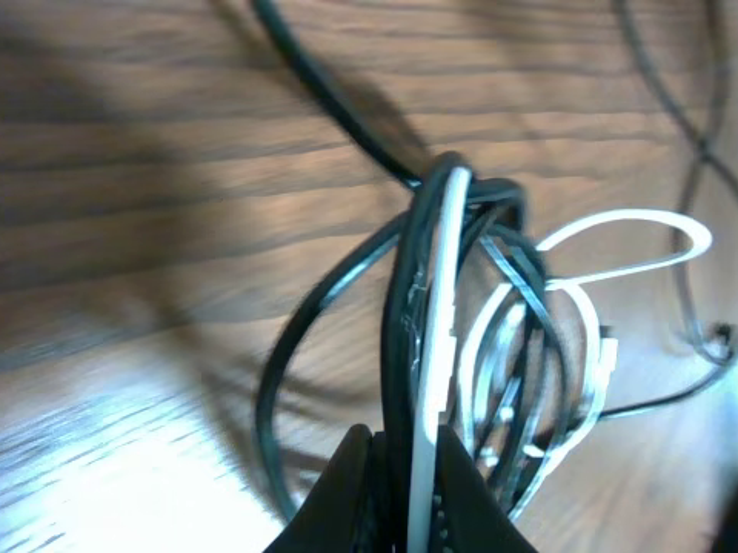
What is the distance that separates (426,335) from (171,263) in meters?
0.07

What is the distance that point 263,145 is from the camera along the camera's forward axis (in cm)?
13.5

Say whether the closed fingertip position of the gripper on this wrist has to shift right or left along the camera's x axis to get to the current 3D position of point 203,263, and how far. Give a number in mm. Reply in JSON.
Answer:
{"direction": "left", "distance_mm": 46}

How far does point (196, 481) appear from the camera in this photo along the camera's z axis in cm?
12.9

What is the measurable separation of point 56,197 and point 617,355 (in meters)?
0.28

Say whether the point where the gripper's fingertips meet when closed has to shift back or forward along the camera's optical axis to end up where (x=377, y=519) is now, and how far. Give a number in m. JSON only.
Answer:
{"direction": "back", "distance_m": 0.017}

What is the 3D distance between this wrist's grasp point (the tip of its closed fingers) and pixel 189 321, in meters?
0.06

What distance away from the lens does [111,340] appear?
11.5cm

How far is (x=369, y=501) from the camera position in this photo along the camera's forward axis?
0.250 feet

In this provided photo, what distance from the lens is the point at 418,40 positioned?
16.8 cm

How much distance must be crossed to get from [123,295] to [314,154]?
0.208ft

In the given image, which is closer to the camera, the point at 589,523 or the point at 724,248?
the point at 589,523

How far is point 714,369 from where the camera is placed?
1.339 feet

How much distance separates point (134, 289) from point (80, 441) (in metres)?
0.04

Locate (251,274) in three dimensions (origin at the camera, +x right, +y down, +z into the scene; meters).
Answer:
(-0.031, -0.001, 0.135)

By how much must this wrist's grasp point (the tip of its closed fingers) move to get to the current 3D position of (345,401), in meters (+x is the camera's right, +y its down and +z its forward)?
(-0.013, 0.006, 0.063)

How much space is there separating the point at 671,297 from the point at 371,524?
0.34 meters

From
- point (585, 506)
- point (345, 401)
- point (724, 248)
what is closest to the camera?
point (345, 401)

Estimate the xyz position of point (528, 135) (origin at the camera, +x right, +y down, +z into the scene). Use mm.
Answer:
(69, -61, 212)

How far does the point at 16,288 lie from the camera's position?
0.340ft

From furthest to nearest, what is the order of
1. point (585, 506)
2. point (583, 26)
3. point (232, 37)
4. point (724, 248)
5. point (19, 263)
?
point (724, 248) > point (585, 506) > point (583, 26) > point (232, 37) > point (19, 263)

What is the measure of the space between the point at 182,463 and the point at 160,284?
45mm

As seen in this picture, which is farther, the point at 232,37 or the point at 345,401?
the point at 345,401

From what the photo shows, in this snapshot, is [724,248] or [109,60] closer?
[109,60]

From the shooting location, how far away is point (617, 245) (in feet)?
0.90

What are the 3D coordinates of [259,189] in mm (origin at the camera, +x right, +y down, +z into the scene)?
(-29, -23, 135)

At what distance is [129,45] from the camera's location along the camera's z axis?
0.373 feet
